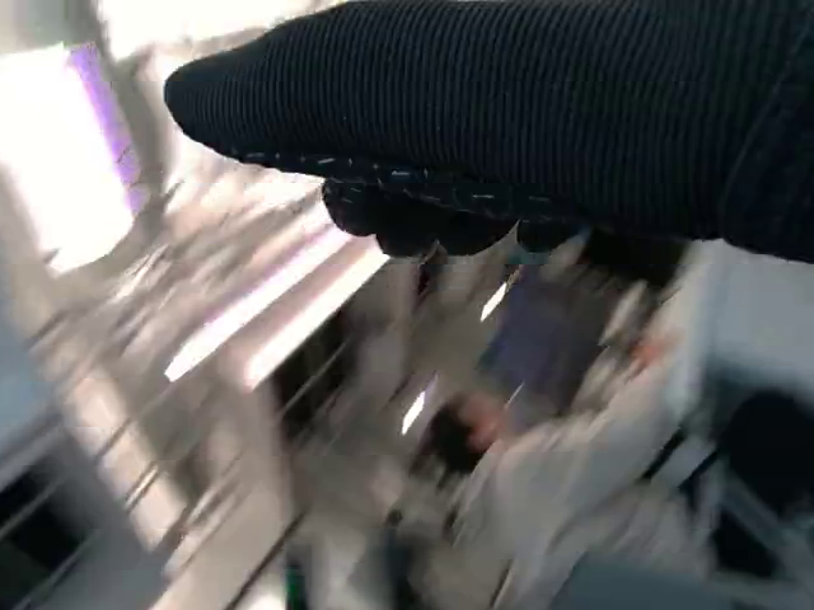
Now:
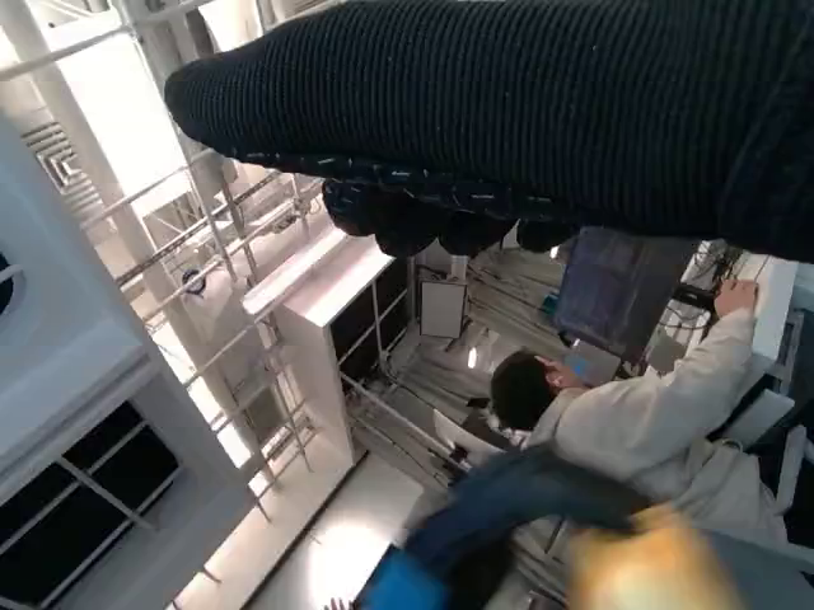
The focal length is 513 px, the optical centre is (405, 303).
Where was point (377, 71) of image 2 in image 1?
on the gripper
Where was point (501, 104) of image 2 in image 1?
on the gripper
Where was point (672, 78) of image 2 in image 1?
on the gripper
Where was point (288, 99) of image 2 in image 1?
on the gripper
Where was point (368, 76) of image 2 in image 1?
on the gripper
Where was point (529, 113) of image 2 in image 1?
on the gripper
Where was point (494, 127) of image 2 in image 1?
on the gripper
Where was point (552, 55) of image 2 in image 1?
on the gripper
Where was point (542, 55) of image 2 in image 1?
on the gripper
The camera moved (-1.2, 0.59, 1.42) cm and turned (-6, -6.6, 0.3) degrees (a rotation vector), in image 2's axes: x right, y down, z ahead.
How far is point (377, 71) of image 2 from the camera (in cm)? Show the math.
Same point in image 1: it moves with the camera, so can't triangulate
Depth by eye ~ 7.2 cm
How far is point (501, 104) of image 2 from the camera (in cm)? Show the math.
Same point in image 1: it moves with the camera, so can't triangulate
Depth by eye ~ 6.6 cm
